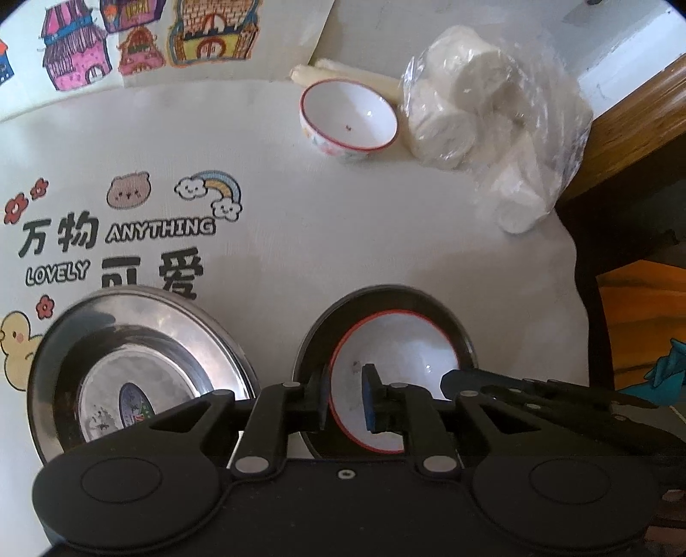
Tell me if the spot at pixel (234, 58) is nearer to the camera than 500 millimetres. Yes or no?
Yes
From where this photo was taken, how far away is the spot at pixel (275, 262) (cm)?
About 23.3 centimetres
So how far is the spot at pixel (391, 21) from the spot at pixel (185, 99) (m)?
About 0.214 metres
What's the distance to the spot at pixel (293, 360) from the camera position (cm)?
About 22.0 centimetres
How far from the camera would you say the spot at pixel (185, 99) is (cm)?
About 23.7 centimetres
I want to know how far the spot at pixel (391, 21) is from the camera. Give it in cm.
About 22.6 centimetres
